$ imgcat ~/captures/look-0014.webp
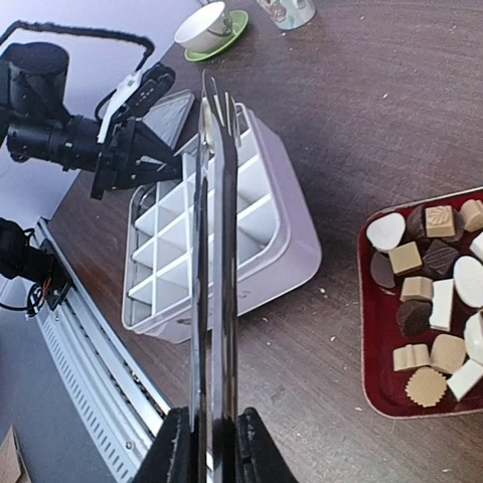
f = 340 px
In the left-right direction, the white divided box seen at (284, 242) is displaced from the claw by 0.05 m right.
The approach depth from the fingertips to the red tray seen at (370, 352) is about 0.11 m.
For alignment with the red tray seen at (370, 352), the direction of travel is right.
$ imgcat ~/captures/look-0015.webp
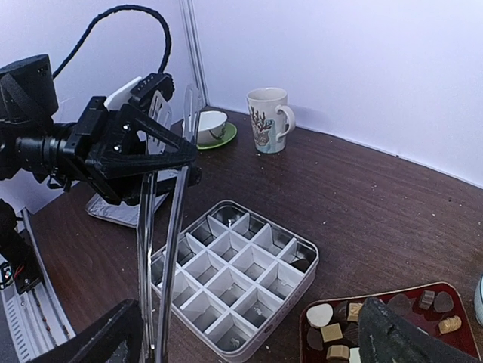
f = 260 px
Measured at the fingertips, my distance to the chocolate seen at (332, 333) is 0.23 m.
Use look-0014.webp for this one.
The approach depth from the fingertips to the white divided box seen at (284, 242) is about 0.13 m.
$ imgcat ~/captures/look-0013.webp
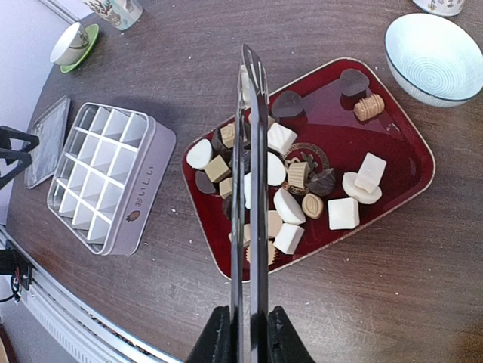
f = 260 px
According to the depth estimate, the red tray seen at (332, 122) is 0.26 m from the camera.
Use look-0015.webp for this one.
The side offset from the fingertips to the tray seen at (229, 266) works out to 0.02 m left.
